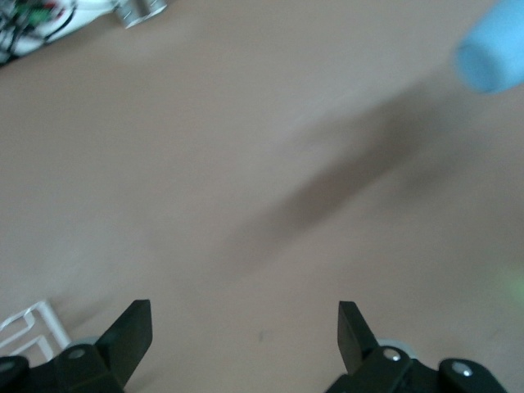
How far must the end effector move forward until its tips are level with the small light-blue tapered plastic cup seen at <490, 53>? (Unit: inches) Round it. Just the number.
9

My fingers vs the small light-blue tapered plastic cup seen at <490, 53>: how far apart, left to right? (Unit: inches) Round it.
right 11

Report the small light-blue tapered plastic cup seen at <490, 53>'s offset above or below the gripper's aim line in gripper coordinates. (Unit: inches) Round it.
up 8

